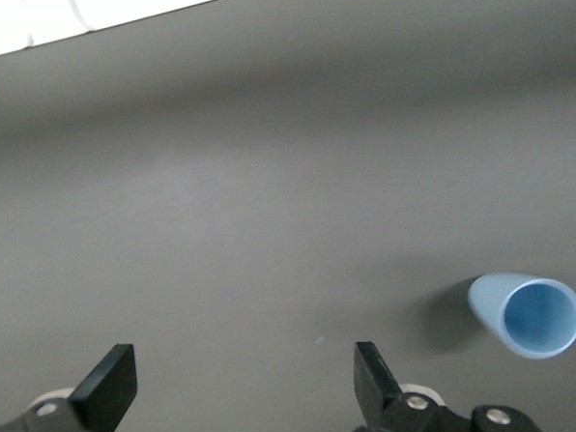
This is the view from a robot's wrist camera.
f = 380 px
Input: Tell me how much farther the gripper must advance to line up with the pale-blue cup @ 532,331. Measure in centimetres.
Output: 26.1 centimeters
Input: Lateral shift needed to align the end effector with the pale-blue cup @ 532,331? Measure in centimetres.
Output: right 31.5 centimeters
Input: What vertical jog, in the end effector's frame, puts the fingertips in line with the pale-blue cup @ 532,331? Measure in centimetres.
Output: down 8.5 centimeters
